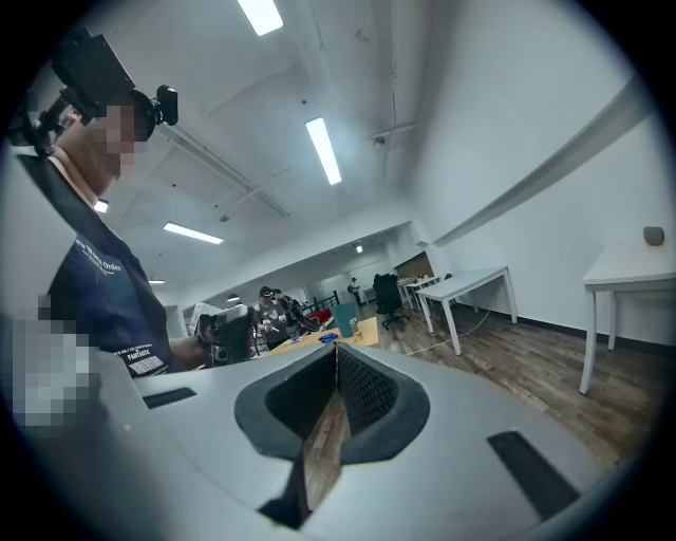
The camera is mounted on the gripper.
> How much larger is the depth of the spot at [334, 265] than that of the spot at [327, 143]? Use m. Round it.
4.3m.
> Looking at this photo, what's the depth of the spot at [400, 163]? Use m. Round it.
3.0m.
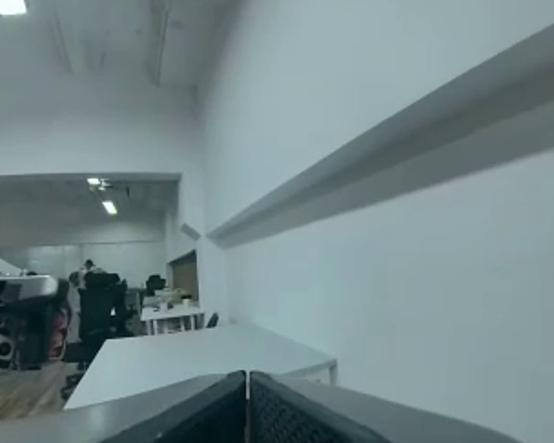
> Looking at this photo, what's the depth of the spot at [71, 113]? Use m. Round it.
2.4m.
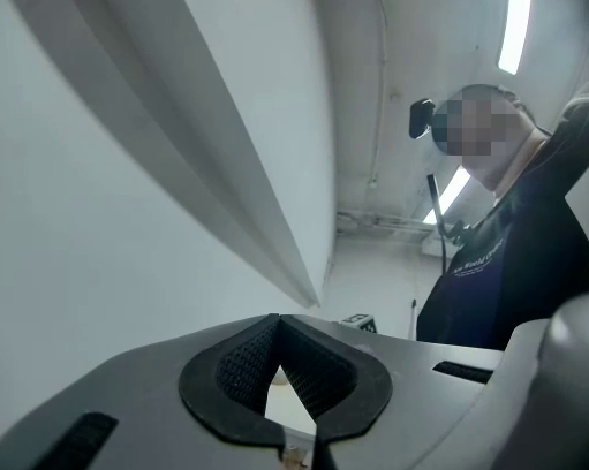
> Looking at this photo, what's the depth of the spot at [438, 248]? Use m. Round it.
3.1m.
